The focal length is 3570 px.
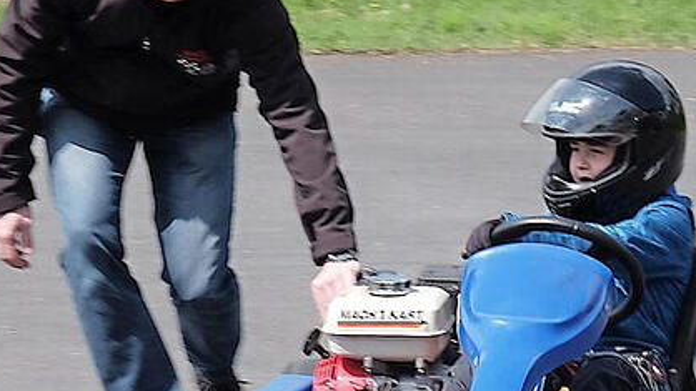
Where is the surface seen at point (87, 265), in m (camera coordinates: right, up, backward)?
(-0.67, -0.18, -9.22)

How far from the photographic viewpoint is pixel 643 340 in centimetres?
828

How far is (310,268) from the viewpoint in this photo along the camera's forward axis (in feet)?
47.7

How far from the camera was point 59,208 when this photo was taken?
367 inches

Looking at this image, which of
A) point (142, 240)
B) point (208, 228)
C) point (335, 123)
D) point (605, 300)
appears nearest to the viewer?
point (605, 300)

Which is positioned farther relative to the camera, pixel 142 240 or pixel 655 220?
pixel 142 240

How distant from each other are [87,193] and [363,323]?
114 centimetres

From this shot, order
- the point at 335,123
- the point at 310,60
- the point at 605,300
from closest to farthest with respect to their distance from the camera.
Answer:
the point at 605,300 → the point at 335,123 → the point at 310,60

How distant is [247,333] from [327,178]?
3557 millimetres

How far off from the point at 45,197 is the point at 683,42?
28.6ft

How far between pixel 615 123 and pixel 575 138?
103 millimetres

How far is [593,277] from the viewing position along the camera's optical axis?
7762 mm

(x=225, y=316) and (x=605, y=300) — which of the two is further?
(x=225, y=316)

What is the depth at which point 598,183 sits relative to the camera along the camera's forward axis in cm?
842

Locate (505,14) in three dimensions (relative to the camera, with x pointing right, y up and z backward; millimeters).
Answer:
(1211, 1397, -27465)

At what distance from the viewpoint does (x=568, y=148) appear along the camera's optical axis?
8.60 m

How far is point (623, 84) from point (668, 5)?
19.1 m

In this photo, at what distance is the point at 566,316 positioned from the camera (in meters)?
7.59

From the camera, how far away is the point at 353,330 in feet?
27.5

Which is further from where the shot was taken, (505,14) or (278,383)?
(505,14)

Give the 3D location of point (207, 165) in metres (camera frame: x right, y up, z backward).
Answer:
(-0.37, 0.08, -9.44)

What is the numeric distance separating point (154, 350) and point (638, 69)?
160 cm

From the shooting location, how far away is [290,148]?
9.30 metres
